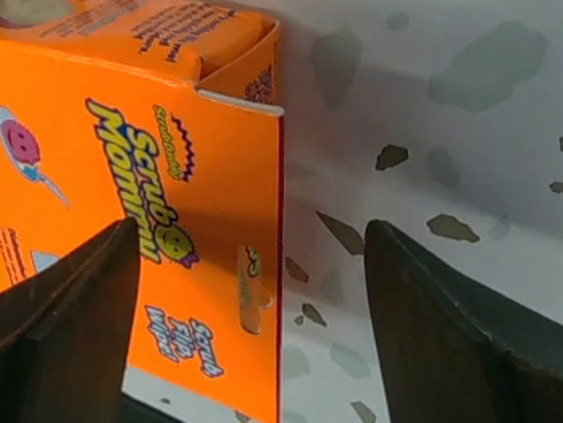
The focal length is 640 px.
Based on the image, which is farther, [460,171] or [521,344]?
[460,171]

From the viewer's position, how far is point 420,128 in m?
0.155

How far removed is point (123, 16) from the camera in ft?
0.486

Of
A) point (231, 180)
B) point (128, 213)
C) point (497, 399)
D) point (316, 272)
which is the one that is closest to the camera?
point (497, 399)

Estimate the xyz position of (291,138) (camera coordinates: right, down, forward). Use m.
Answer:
(0.003, -0.020, 0.173)

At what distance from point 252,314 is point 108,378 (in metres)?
0.045

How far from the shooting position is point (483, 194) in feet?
0.520

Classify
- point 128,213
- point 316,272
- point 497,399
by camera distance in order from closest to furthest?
point 497,399 < point 128,213 < point 316,272

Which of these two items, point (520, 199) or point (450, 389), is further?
point (520, 199)

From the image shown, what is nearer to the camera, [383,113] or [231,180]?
[231,180]

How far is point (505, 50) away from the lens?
13.6 centimetres

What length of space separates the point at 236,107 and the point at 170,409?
198 mm

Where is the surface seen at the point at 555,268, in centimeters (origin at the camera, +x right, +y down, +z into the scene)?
(6.8, 1.4, 16.2)

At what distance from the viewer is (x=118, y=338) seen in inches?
4.95

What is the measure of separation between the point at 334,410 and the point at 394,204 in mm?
97

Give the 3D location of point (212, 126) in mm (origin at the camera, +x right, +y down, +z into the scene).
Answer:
(-14, -17, 127)

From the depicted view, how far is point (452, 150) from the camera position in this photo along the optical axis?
155mm

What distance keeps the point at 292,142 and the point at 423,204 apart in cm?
3.8

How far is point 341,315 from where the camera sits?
205mm

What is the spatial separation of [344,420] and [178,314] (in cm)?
9.5

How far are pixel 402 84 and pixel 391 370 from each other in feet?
0.217

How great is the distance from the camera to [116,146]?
143 mm

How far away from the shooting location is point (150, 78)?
0.420ft
